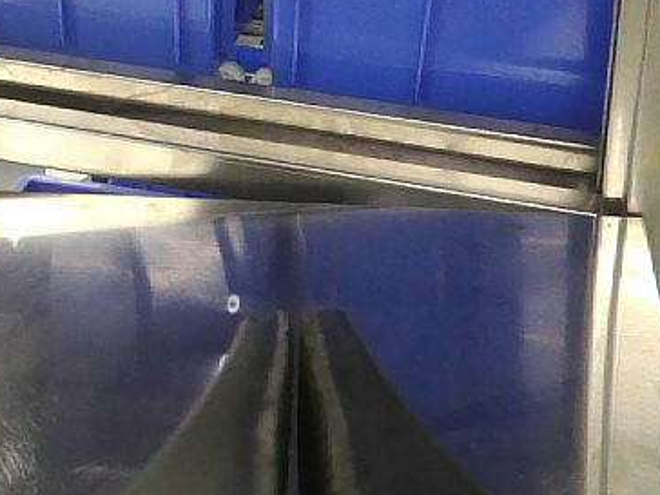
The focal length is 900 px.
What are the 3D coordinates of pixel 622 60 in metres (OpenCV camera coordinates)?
(0.181, -0.116, 0.554)

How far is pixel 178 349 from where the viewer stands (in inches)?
21.38

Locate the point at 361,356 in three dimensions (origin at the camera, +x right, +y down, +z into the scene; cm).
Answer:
(0.4, 1.2, 10.2)

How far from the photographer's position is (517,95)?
69.3 centimetres

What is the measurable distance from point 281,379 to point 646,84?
1.684 feet

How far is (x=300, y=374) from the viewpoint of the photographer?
10.5 centimetres

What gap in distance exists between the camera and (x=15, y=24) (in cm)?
73.2

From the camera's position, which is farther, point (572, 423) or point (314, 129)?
point (314, 129)

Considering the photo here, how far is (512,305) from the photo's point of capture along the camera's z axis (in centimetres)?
55.8

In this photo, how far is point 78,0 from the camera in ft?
2.32

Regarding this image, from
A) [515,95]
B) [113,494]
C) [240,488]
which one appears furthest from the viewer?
[515,95]

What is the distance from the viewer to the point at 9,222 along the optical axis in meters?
0.66

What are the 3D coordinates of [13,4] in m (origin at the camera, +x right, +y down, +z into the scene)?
(-0.263, -0.201, 0.722)

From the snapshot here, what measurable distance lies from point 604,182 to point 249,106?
0.27 m

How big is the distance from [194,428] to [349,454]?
0.01m

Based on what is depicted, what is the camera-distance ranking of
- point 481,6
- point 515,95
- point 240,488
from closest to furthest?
point 240,488 → point 481,6 → point 515,95

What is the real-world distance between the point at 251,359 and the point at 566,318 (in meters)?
0.47

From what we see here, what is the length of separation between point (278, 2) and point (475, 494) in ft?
2.08

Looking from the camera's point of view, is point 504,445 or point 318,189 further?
point 318,189

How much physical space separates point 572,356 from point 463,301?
7.4cm

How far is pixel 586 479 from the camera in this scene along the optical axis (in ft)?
1.49

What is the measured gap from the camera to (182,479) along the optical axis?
3.11 inches

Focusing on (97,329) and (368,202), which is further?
(368,202)
